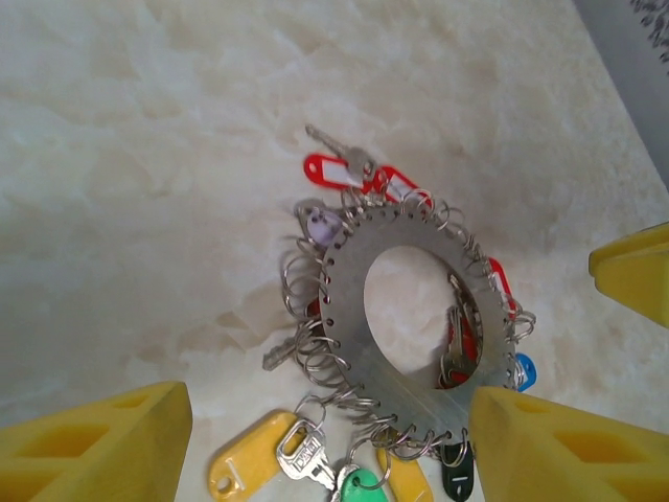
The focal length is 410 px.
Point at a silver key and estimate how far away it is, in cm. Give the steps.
Location: (307, 462)
Opposite edges: (279, 464), (324, 452)
Size in pixels = √((324 - 279)² + (464 - 452)²) = 47 px
True size ≈ 2.3 cm
Depth = focal length · true size / size in pixels = 410 · 2.3 / 47 = 20.1 cm
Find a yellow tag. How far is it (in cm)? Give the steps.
Location: (245, 465)
Opposite edges: (240, 439), (271, 477)
Size in pixels = √((271 - 240)² + (477 - 439)²) = 49 px
True size ≈ 2.2 cm
Depth = focal length · true size / size in pixels = 410 · 2.2 / 49 = 18.4 cm
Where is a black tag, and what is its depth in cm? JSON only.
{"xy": [456, 478], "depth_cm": 22.7}
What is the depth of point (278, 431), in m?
0.189
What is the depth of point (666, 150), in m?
0.583
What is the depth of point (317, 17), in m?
0.297
